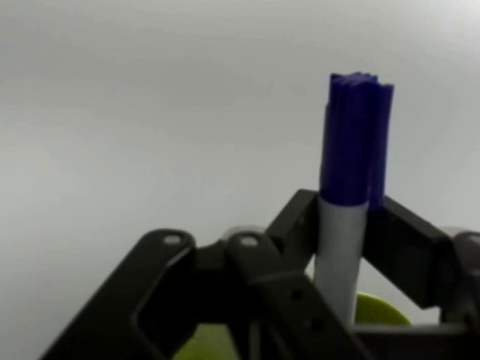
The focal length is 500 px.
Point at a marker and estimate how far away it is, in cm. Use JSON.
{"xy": [359, 99], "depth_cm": 13.6}
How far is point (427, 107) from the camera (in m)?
0.351
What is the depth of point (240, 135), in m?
0.298
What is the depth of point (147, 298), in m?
0.100
